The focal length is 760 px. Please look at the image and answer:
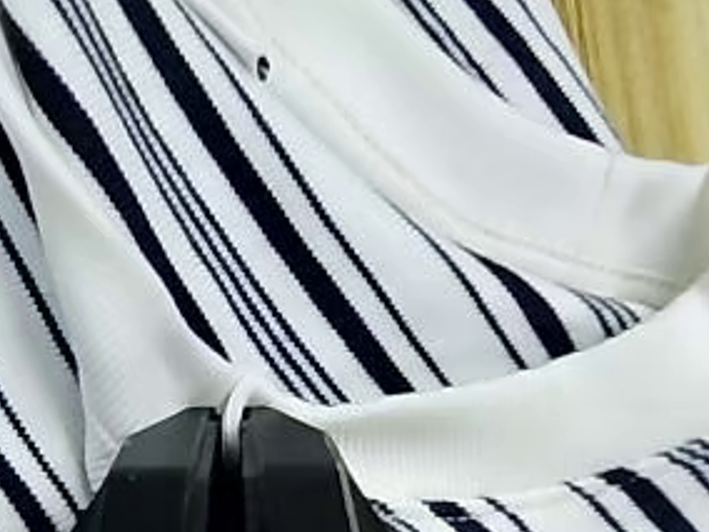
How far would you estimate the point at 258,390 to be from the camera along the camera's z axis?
10.0 centimetres

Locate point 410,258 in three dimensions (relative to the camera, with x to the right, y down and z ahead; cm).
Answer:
(0.8, -0.1, 12.0)

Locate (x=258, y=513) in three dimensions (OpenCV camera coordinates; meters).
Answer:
(-0.009, 0.023, 0.067)

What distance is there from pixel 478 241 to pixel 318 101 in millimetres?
34

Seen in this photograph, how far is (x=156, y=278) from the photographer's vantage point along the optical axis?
0.10 m

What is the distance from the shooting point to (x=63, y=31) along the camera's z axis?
11.0cm

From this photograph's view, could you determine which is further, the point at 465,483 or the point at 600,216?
the point at 600,216

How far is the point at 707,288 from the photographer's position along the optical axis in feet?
0.41

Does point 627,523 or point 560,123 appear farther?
point 560,123

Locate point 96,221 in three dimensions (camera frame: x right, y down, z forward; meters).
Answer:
(-0.035, -0.006, 0.100)

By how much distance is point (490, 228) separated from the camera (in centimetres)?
13.1

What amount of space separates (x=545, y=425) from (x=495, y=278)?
0.134 feet

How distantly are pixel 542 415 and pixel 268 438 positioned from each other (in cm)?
4.5

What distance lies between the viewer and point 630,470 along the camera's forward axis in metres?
0.12

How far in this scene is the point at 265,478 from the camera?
0.239ft

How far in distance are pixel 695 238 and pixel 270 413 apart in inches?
3.04

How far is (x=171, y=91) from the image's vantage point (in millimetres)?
117

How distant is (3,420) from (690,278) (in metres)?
0.10

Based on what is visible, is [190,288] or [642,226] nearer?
[190,288]

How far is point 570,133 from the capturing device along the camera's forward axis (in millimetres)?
143
